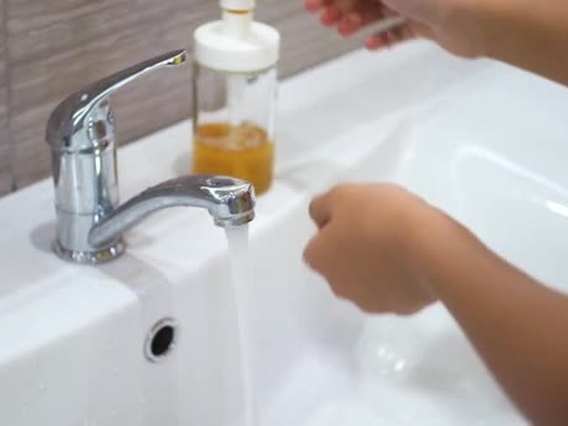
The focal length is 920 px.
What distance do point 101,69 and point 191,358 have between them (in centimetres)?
21

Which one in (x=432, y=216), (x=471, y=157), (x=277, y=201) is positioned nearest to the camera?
(x=432, y=216)

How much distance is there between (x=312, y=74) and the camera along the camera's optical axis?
0.84 m

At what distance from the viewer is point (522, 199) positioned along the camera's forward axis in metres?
0.75

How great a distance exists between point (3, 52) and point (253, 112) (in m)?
0.21

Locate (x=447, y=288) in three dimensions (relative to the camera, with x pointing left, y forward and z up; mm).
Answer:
(-79, 446, -36)

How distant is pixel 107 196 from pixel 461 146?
0.36 metres

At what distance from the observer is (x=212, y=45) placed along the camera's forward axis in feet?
1.97

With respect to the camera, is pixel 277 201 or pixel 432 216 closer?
pixel 432 216

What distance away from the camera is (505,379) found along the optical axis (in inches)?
16.3

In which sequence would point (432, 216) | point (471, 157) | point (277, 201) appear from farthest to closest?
1. point (471, 157)
2. point (277, 201)
3. point (432, 216)

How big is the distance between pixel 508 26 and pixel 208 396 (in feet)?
1.01

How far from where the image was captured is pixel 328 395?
70 cm

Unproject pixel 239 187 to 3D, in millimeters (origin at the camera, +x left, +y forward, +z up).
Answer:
(24, 487, 14)

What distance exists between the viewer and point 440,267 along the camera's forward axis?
0.45 m

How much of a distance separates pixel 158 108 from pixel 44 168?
0.11 meters

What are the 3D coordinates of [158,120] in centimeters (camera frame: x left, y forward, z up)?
(10, 71, 7)

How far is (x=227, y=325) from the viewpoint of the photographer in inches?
23.9

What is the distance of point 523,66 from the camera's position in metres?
0.57

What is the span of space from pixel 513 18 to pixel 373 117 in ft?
0.77

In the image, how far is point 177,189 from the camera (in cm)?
50

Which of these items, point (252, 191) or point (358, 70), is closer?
point (252, 191)

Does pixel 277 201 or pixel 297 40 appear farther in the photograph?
pixel 297 40
